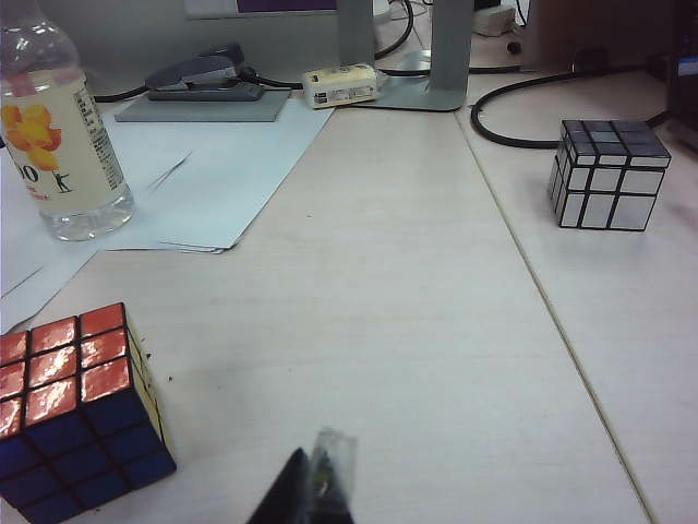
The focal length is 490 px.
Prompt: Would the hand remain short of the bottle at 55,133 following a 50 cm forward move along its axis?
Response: no

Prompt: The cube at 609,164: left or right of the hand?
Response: right

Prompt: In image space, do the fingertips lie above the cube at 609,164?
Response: no

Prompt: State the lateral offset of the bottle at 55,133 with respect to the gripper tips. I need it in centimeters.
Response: left: 19 cm

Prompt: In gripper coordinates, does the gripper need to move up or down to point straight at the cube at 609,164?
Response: down

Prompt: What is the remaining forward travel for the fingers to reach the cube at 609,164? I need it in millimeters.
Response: 246 mm

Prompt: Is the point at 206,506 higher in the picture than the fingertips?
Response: no

